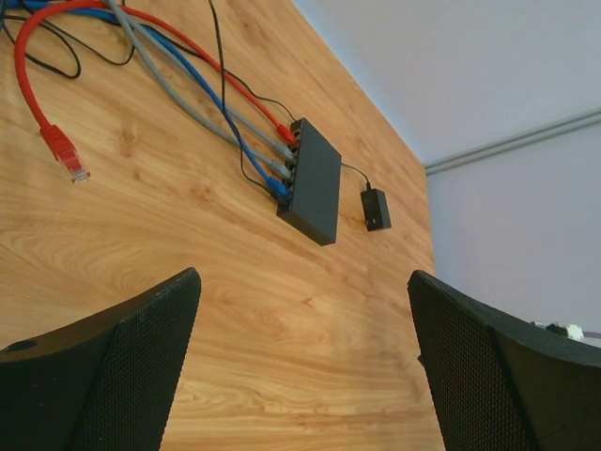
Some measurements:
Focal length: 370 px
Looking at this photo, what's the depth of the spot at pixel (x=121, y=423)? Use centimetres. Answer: 8.6 centimetres
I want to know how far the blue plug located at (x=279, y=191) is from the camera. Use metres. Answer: 0.456 metres
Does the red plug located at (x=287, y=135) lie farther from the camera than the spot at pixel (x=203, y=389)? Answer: yes
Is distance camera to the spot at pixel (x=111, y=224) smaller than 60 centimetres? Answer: yes
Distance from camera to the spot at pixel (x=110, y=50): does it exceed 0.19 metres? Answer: yes
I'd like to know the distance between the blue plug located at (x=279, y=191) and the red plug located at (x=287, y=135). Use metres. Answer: 0.089 metres
